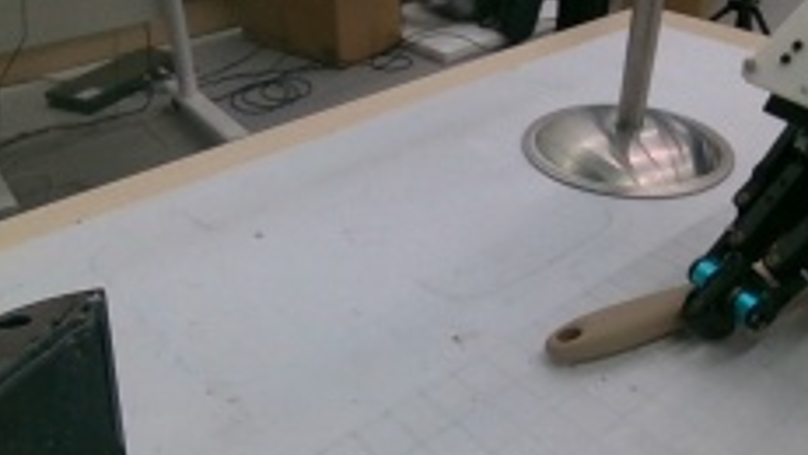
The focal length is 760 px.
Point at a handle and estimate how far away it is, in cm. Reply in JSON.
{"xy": [617, 330], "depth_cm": 37.1}
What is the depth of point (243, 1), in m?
2.498
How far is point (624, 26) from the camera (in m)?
0.787
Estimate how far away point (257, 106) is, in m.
2.145
